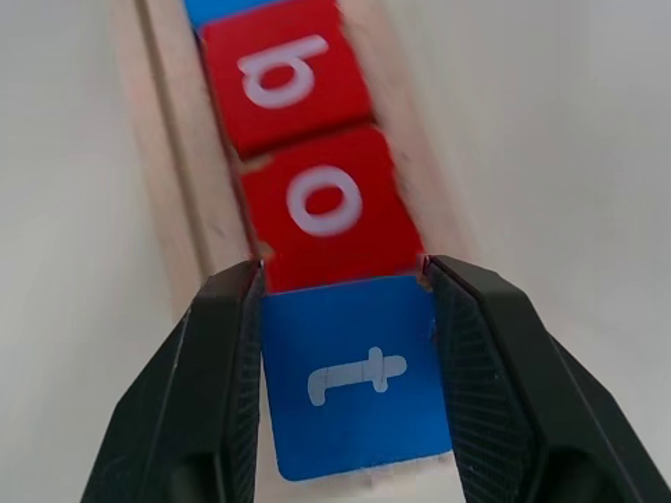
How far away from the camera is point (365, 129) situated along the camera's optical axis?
0.12 metres

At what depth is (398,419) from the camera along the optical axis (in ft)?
0.32

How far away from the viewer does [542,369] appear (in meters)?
0.07

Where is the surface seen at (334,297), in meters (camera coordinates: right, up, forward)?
(0.000, -0.008, 0.097)

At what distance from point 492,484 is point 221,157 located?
8.8 cm

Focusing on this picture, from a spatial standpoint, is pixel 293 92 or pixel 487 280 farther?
pixel 293 92

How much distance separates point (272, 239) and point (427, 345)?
4.0cm

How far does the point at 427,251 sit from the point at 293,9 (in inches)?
2.56

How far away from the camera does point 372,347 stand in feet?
0.32

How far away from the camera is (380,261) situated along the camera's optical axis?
0.11 meters

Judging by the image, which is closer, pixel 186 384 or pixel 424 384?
pixel 186 384

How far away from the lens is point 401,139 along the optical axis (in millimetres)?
125

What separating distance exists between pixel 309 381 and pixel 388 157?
52 millimetres

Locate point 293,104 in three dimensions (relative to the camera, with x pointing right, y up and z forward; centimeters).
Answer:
(-1.0, 3.3, 12.2)

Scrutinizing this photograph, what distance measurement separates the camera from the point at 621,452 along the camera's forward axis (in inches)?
2.35

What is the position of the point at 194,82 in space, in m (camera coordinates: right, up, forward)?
(-0.034, 0.041, 0.129)

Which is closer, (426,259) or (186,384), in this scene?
(186,384)

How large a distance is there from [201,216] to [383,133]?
45 mm

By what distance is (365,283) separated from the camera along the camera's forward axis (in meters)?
0.10

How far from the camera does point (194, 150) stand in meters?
0.13

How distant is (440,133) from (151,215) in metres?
0.07
